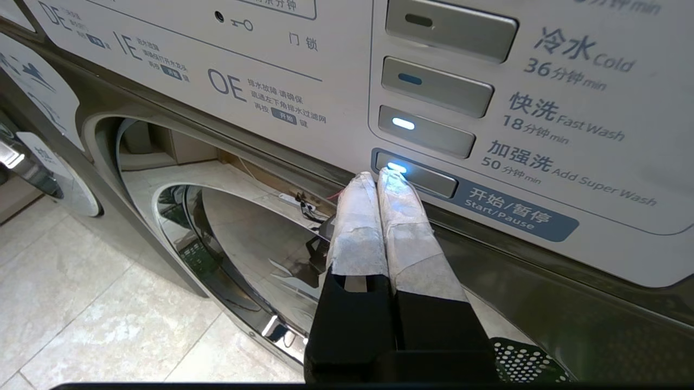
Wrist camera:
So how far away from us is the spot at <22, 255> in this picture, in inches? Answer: about 44.2 in
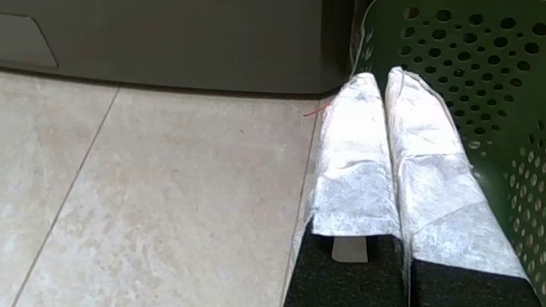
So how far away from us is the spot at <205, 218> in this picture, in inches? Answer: about 32.8 in
